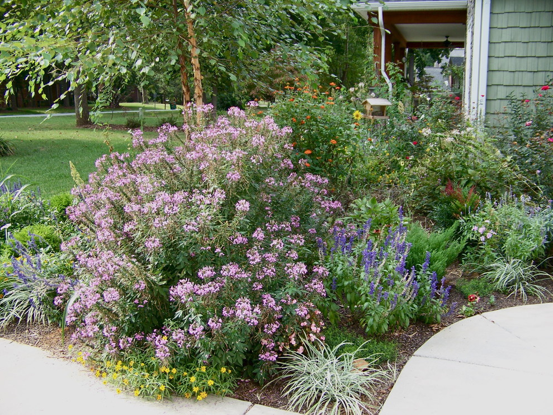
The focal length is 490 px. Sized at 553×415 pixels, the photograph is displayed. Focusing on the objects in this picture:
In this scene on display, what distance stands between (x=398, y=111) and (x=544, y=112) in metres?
2.27

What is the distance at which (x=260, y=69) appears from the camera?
5.65 m

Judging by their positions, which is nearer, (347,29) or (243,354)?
(243,354)

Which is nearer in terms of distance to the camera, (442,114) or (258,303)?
(258,303)

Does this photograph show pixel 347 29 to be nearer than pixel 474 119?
No

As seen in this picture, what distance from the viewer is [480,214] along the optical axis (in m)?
4.69

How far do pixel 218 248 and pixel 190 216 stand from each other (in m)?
0.26

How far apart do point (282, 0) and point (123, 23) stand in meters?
1.88

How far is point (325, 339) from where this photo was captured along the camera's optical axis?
3.26m

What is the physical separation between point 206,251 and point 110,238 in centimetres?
63

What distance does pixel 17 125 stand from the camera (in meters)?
18.7

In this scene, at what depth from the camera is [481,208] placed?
16.1ft

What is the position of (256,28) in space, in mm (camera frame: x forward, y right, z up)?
(5070, -203, 1860)

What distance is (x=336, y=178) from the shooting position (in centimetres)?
557

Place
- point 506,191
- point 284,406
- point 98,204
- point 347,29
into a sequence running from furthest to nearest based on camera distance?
point 347,29, point 506,191, point 98,204, point 284,406

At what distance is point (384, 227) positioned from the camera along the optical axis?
167 inches

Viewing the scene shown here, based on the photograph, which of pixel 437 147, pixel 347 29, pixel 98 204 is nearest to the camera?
pixel 98 204

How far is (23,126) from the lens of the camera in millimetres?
18323

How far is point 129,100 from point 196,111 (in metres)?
43.3

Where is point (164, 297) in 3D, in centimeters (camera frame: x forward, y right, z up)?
(303, -70, -56)

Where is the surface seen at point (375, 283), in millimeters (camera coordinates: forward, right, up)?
(3381, 685, -524)

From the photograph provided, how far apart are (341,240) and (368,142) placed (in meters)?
3.00

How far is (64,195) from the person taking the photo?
508cm
